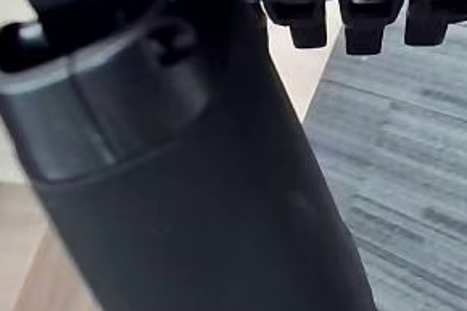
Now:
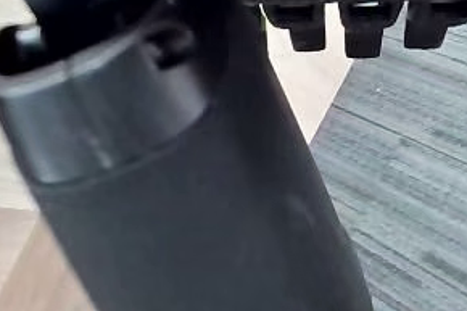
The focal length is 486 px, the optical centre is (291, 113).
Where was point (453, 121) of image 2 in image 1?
[439, 79]
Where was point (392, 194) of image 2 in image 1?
[388, 156]
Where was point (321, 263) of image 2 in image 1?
on the gripper
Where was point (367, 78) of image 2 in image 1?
hidden
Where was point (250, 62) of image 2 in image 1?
on the gripper
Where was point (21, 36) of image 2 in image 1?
on the gripper
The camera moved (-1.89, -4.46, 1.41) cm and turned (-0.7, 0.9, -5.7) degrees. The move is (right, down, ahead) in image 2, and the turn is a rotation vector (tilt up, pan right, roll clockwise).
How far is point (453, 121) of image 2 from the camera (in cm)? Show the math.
Match in image 1: (439, 79)
Lens distortion: small
Without the rotation = (439, 79) rotated by (0.7, -0.9, 5.7) degrees = (434, 88)
Disparity in y = 88 - 121 = -33 px
Pixels from centre = 88 - 113 = -25 px
Depth = (focal length * move down - pixels from centre * move ahead) / disparity = (486 * (-4.46) - (-25) * 1.41) / (-33) = (-2167.56 - (-35.25)) / (-33) = -2132.31 / (-33) = 64.6 cm
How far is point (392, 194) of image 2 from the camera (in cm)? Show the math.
Match in image 1: (388, 156)
Lens distortion: small
Without the rotation = (388, 156) rotated by (0.7, -0.9, 5.7) degrees = (376, 159)
Disparity in y = 159 - 194 = -35 px
Pixels from centre = 159 - 113 = 46 px
Depth = (focal length * move down - pixels from centre * move ahead) / disparity = (486 * (-4.46) - 46 * 1.41) / (-35) = (-2167.56 - 64.86) / (-35) = -2232.42 / (-35) = 63.8 cm
